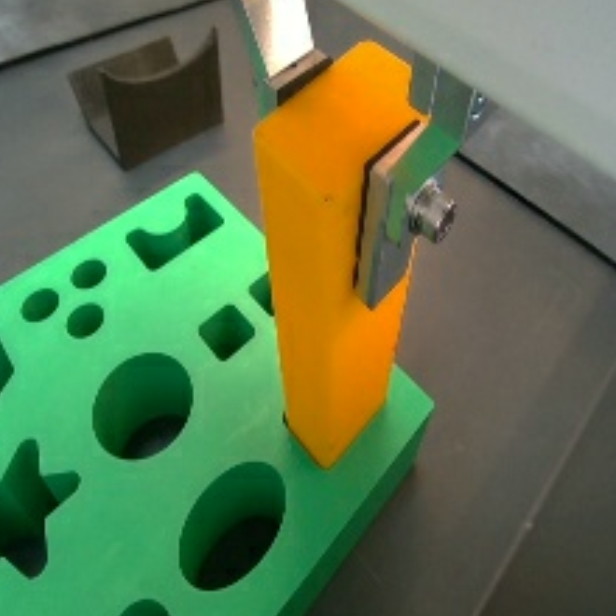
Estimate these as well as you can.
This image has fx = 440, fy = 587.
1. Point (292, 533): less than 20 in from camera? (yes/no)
Yes.
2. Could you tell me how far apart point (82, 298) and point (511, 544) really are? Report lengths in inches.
11.3 in.
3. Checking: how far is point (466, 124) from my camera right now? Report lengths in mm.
99 mm.
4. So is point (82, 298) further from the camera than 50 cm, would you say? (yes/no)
No.
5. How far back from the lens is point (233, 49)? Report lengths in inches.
23.1 in.
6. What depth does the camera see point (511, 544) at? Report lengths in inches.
10.2 in.
